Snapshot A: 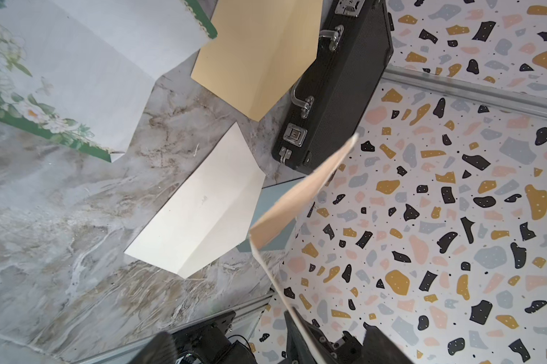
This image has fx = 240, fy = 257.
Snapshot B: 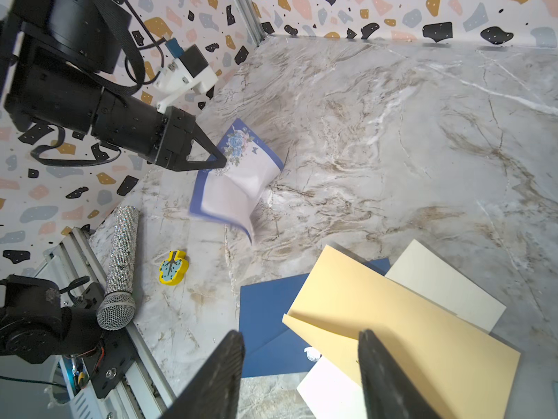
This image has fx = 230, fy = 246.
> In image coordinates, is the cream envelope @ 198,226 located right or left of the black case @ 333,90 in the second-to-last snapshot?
left
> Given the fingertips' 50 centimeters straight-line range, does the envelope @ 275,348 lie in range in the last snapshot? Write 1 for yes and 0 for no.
1
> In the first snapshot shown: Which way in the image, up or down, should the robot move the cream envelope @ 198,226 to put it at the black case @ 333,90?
up
